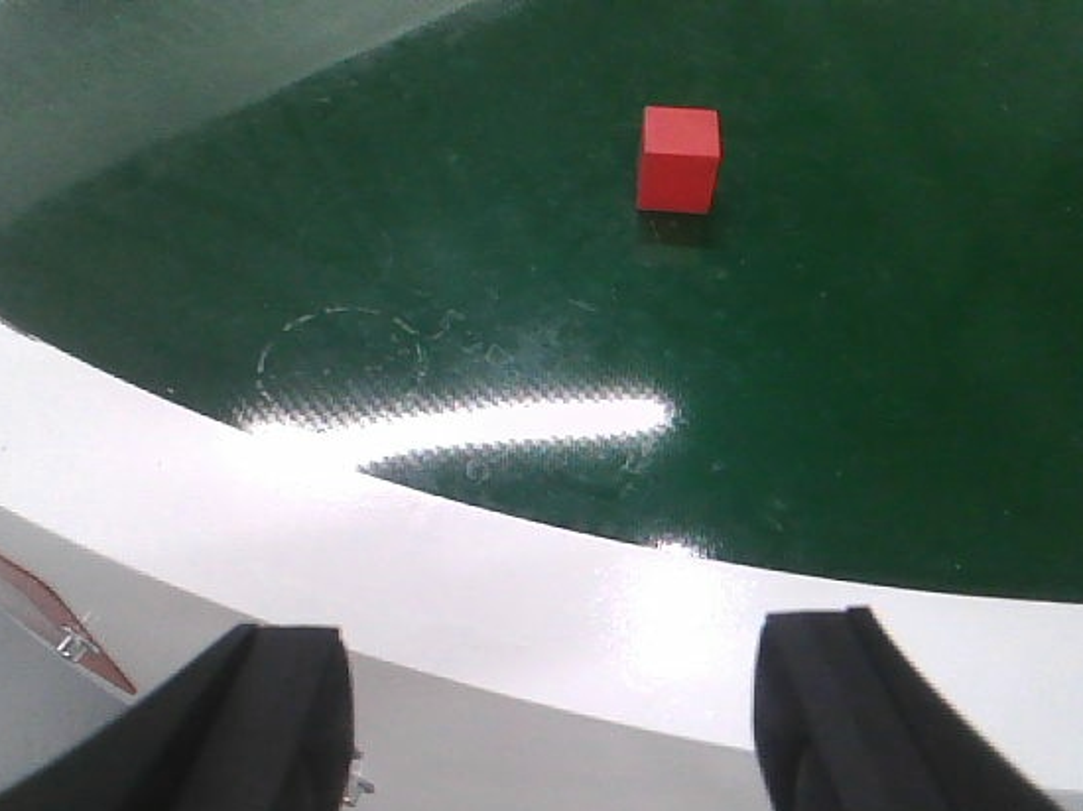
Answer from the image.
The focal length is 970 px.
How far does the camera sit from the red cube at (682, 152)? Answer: 443 mm
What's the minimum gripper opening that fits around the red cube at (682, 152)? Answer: 36 mm
